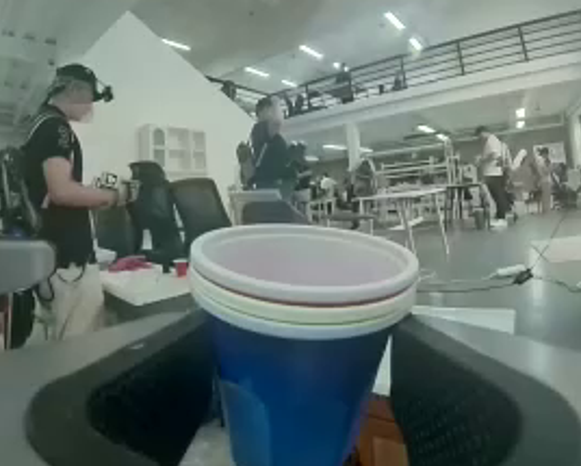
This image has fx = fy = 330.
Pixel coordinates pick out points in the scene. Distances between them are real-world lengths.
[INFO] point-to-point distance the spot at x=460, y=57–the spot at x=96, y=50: 6.1 m
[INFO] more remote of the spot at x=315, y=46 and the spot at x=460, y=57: The spot at x=315, y=46
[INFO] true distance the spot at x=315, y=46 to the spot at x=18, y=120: 6.2 m
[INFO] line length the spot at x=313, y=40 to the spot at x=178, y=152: 4.6 m
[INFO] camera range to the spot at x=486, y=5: 4.4 m
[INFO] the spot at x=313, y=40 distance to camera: 6.6 m
